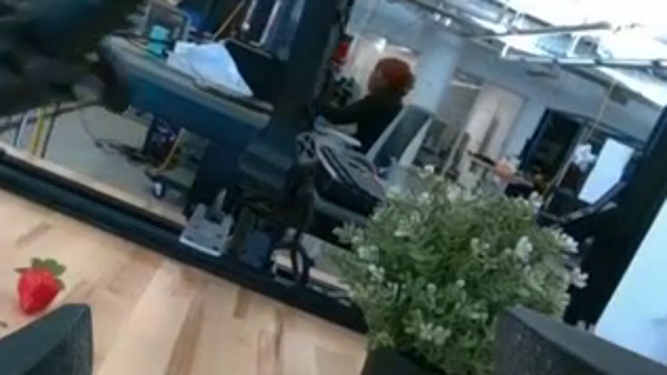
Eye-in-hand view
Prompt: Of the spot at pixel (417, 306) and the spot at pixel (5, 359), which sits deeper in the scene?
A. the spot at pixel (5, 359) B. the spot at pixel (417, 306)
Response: B

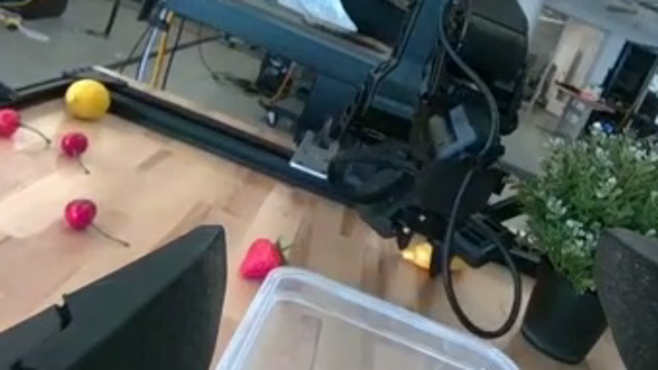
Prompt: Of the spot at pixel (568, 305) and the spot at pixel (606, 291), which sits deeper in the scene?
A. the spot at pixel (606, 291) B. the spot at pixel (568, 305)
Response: B

